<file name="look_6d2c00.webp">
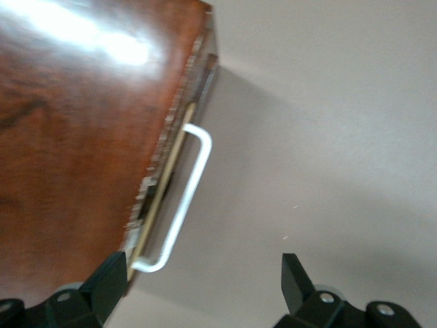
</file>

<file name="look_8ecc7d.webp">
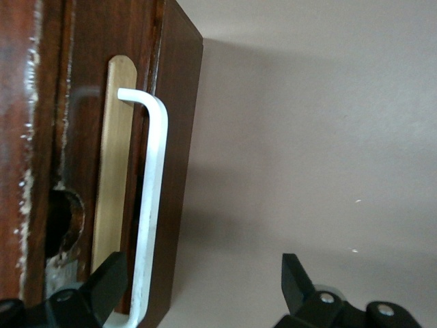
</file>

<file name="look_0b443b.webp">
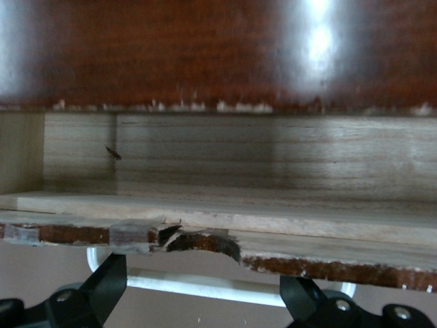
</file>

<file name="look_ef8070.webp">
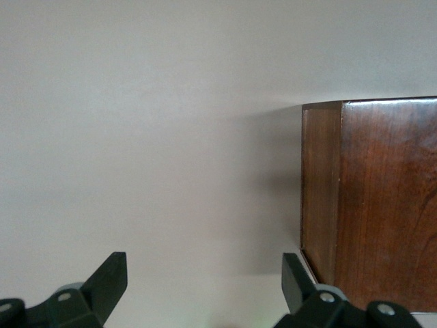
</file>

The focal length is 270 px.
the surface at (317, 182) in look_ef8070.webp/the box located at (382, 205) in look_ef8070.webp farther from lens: the surface at (317, 182) in look_ef8070.webp
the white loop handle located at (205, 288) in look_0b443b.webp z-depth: 17.9 centimetres
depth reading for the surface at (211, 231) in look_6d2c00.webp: 44.4 centimetres
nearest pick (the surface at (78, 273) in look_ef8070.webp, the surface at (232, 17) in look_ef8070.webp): the surface at (232, 17) in look_ef8070.webp
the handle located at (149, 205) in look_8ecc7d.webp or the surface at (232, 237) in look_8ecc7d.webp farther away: the surface at (232, 237) in look_8ecc7d.webp
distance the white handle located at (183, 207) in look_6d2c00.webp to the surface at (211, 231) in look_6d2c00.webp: 17.2 centimetres
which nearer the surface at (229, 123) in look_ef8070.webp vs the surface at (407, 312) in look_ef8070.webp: the surface at (407, 312) in look_ef8070.webp
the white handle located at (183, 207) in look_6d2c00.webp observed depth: 28.7 centimetres
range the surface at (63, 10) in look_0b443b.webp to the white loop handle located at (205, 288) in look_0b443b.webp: 17.3 centimetres
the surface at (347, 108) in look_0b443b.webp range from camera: 9.4 centimetres
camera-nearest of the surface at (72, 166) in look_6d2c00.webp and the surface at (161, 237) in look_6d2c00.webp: the surface at (72, 166) in look_6d2c00.webp
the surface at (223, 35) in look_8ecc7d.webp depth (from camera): 30.6 centimetres
